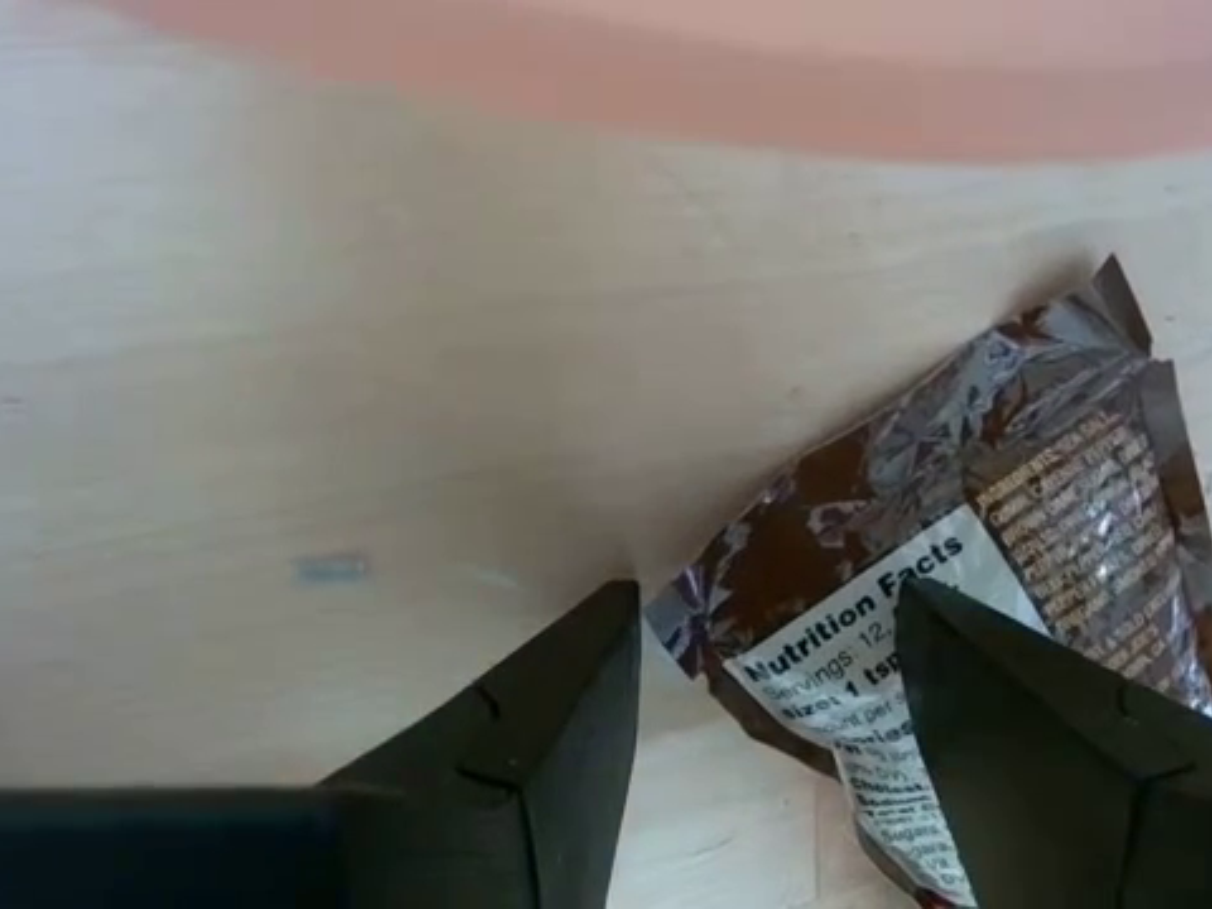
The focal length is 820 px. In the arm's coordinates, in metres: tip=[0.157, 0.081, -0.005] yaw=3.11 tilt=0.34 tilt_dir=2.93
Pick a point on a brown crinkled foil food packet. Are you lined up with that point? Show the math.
Brown crinkled foil food packet: pixel (1079, 536)
Going straight down, the gripper lands at: (761, 605)
Gap right in the image: about 0.037 m
Gap up in the image: about 0.010 m
Image right, in the arm's axes = (cos(yaw), sin(yaw)) = (cos(3.11), sin(3.11)) = (-1.000, 0.032)
Image up, in the arm's axes = (-sin(yaw), cos(yaw)) = (-0.032, -1.000)
Move = gap right * image right + gap up * image up = 0.037 * (-1.000, 0.032) + 0.010 * (-0.032, -1.000) = (-0.037, -0.009) m
New position = tip + move = (0.157, 0.081) + (-0.037, -0.009) = (0.120, 0.072) m
Distance to move = sqrt((-0.037)^2 + (-0.009)^2) = 0.038 m
Lined up (within 0.02 m)? 0.038 >= 0.02, so no
